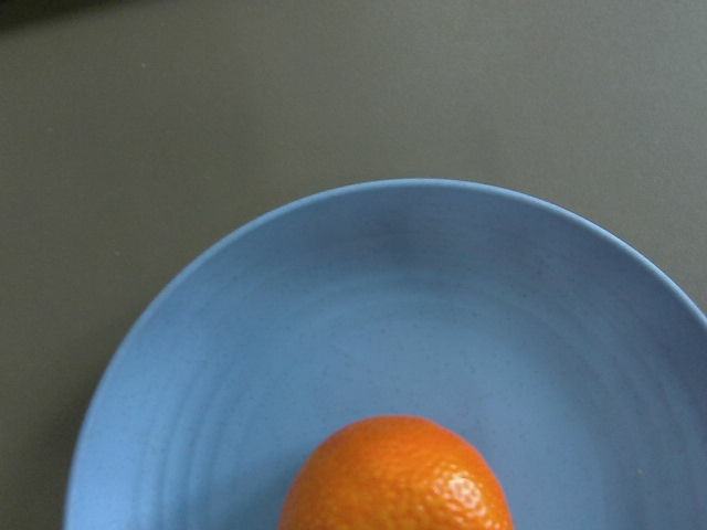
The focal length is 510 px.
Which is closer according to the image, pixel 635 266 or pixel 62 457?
pixel 635 266

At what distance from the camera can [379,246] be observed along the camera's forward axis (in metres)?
0.18

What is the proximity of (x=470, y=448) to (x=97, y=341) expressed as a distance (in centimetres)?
14.3

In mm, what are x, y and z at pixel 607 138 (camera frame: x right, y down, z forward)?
(99, -49, 200)

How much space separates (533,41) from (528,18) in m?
0.01

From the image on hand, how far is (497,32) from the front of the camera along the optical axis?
0.21 m

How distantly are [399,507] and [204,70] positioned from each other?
0.18 m

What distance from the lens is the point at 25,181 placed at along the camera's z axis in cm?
20.5

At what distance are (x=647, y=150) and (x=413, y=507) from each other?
0.16 m

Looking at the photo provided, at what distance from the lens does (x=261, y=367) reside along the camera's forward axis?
0.608 feet

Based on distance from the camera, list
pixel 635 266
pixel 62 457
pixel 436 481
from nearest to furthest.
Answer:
pixel 436 481 < pixel 635 266 < pixel 62 457

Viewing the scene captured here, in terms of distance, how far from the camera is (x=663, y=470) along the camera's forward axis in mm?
178

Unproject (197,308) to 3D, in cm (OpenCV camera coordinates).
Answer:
(-5.3, 1.5, 17.2)

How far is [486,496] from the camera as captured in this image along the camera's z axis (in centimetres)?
14.4

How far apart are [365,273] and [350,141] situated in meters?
0.06

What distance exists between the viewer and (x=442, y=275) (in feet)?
0.61

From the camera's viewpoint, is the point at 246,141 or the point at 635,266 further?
the point at 246,141

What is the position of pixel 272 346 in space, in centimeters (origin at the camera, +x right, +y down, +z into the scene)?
(-3.0, 3.0, 18.5)

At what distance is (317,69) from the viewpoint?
0.21 m

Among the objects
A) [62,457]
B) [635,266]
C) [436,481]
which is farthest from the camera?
[62,457]

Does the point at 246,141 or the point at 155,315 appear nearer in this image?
the point at 155,315

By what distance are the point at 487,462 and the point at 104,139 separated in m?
0.19

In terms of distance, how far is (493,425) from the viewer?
18.5 cm
